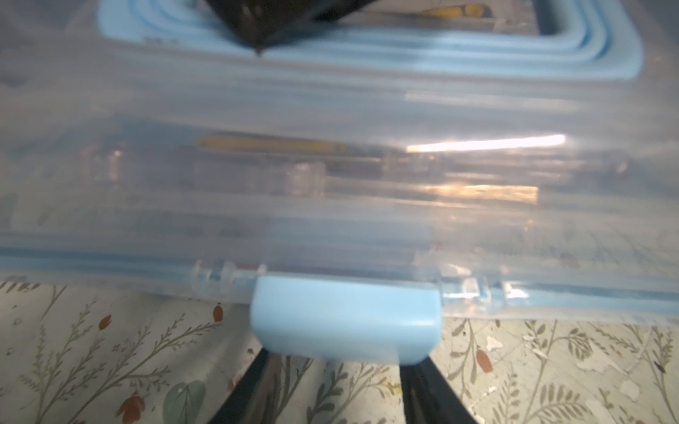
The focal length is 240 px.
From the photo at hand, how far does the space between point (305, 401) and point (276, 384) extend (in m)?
0.069

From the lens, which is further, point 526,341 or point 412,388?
point 526,341

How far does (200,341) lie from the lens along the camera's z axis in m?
0.132

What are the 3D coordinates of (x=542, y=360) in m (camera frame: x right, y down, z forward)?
(0.115, 0.079, 0.135)

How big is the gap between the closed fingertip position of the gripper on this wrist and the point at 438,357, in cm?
7.3

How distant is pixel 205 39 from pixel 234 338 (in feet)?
0.435

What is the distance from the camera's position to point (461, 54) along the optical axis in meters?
0.057

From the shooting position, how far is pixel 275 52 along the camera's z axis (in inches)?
2.23

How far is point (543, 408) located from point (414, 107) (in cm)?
16.4

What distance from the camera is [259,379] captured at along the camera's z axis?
64 millimetres

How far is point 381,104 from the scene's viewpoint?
0.193 feet

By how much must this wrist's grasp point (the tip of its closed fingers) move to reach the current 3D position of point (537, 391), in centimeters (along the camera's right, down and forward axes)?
(10.8, 4.0, 3.5)

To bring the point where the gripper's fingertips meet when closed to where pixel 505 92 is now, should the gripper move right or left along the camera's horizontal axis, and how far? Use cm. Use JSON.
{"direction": "right", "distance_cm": 3.9}

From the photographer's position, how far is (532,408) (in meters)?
0.125

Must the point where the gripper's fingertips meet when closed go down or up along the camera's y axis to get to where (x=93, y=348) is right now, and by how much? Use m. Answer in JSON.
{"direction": "down", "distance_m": 0.018}

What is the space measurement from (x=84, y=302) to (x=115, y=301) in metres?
0.017

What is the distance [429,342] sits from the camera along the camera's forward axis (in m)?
0.056

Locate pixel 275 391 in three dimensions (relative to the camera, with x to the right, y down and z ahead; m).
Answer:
(-0.018, 0.047, 0.067)

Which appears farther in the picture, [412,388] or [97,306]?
[97,306]

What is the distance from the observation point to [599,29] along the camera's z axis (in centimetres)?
6.2

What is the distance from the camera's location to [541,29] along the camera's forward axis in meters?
0.072

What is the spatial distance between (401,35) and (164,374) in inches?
6.88

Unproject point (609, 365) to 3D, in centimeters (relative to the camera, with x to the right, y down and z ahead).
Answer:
(15.4, 8.2, 13.6)

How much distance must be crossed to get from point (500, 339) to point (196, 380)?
0.170m

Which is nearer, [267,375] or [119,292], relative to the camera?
[267,375]
